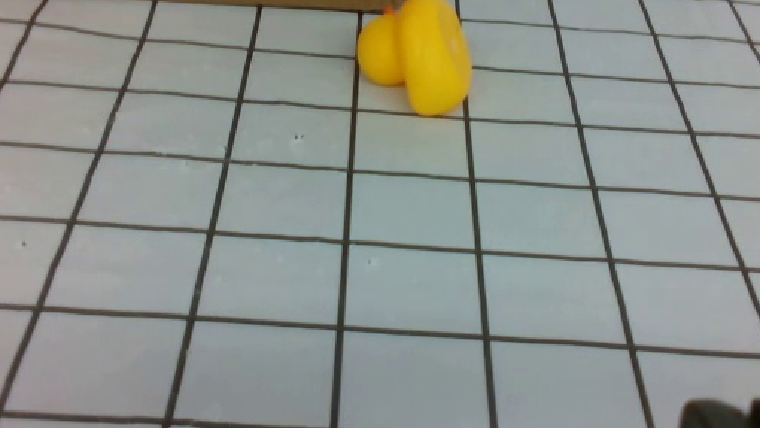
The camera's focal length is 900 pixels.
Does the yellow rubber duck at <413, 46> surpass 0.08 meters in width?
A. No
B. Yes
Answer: A
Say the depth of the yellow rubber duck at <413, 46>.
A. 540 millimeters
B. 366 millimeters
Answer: B
